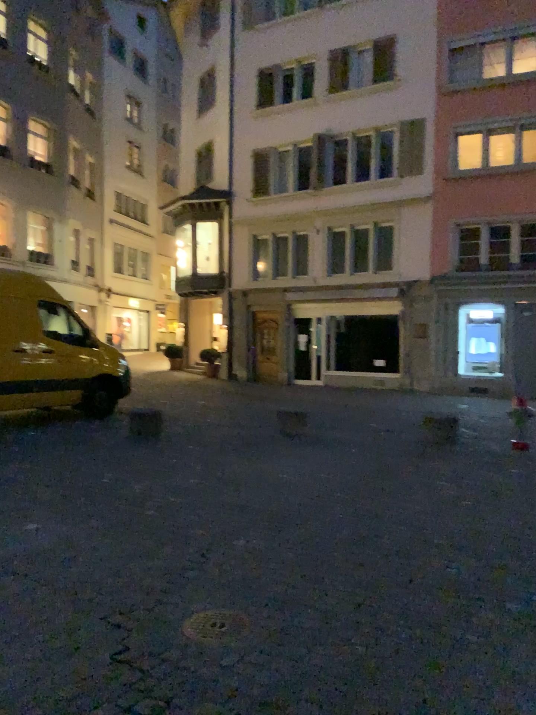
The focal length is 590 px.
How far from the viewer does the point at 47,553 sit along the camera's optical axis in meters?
3.69

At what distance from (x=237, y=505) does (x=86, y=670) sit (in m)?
2.49

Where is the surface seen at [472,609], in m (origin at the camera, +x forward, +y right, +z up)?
(2.96, 1.03, -1.30)

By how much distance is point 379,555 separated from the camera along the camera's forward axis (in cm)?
373

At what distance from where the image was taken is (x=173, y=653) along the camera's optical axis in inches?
98.9

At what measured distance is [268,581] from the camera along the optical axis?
3.29 m

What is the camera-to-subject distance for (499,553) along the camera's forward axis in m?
3.81

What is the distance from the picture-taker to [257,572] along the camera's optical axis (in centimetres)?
340

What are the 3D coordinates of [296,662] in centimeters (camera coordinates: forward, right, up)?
(246, 12, -130)

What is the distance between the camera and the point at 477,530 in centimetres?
428

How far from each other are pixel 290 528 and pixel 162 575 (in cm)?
121

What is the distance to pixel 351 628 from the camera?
2.75m

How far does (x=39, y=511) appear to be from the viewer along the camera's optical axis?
451 centimetres

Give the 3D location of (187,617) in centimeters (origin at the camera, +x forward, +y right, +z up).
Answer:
(284, -38, -128)
